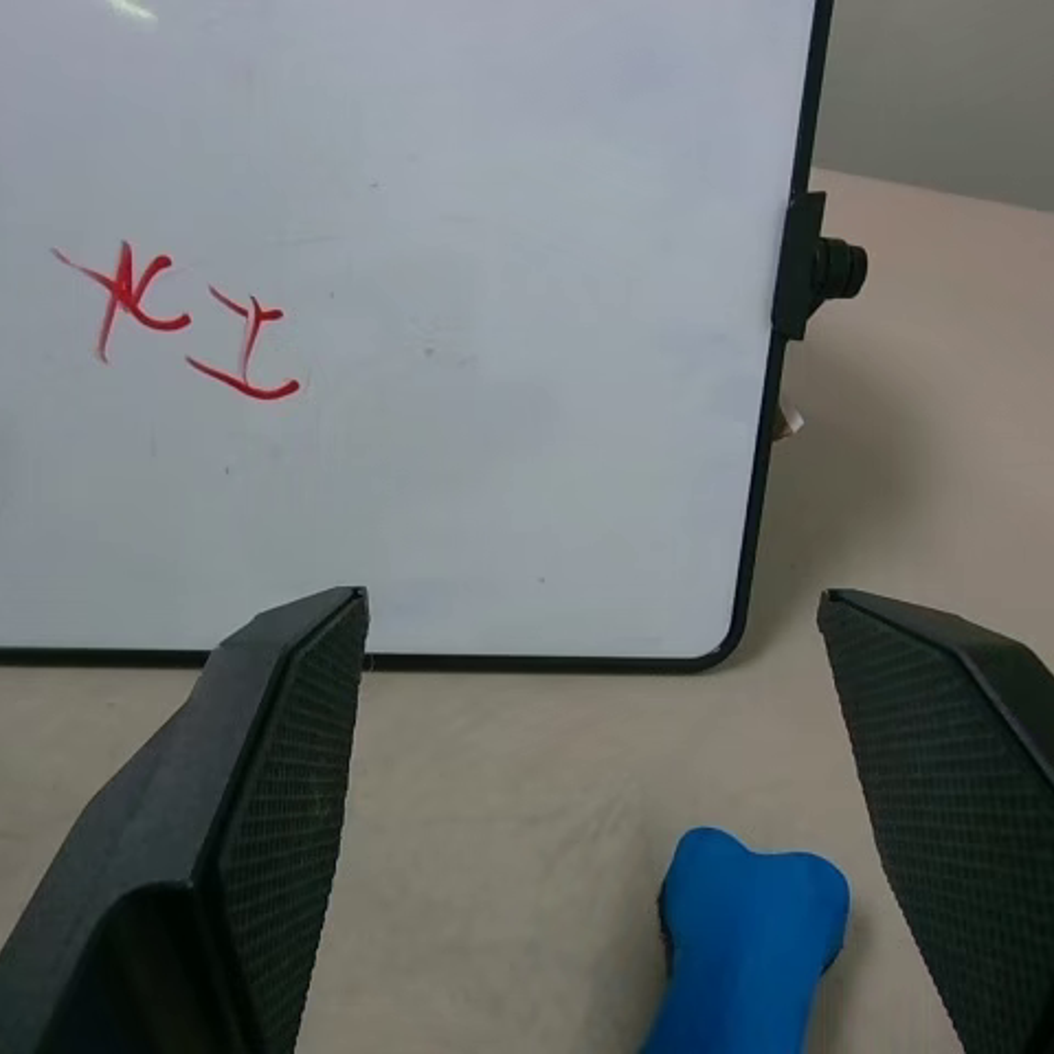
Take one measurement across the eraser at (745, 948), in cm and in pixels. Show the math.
Physical size ≈ 3.2 cm
Opposite edges: (665, 939), (835, 960)
Size in pixels = √((835 - 665)² + (960 - 939)²) = 171 px
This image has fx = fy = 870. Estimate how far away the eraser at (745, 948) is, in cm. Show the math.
Depth = focal length · physical size / size in pixels = 870 · 3.2 / 171 = 16.3 cm
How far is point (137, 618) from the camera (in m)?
0.214
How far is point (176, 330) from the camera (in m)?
0.197
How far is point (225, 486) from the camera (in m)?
0.208
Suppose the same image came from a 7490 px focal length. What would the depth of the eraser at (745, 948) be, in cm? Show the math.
Depth = focal length · physical size / size in pixels = 7490 · 3.2 / 171 = 140.2 cm
